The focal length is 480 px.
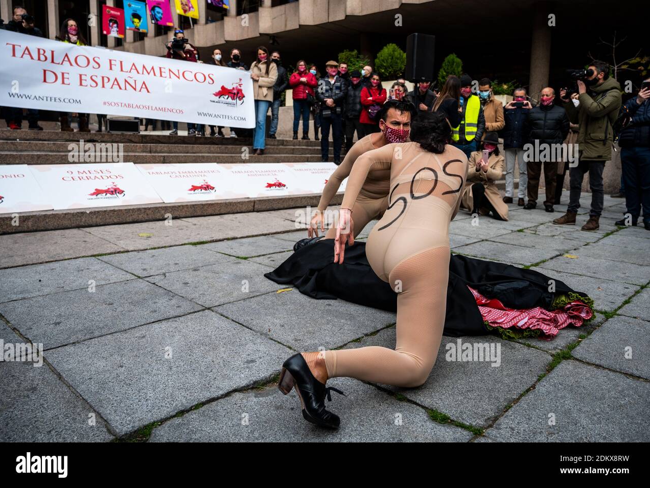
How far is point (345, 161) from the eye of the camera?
4.08 m

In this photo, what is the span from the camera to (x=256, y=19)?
23.9 meters

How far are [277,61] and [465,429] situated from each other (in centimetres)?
1089

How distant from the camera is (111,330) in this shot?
10.7 feet

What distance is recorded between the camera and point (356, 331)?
3.40 meters

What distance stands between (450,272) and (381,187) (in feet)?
3.45

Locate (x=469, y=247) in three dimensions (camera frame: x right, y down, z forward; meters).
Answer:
(1.88, 0.04, 6.32)

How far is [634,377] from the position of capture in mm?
2842

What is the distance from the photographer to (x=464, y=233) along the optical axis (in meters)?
7.31

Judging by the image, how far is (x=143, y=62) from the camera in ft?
30.2

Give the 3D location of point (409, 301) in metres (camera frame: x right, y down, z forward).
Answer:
(0.44, 0.29, 2.50)

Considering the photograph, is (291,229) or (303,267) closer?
(303,267)

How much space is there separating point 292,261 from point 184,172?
14.9ft

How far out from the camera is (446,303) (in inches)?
141

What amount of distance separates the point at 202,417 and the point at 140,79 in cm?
844

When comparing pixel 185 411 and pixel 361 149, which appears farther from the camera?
pixel 361 149

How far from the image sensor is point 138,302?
382 cm

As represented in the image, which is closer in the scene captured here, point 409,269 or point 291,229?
point 409,269

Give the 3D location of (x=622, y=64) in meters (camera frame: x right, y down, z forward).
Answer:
(9.91, -5.99, 16.19)

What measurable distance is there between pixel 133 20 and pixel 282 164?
20.5m
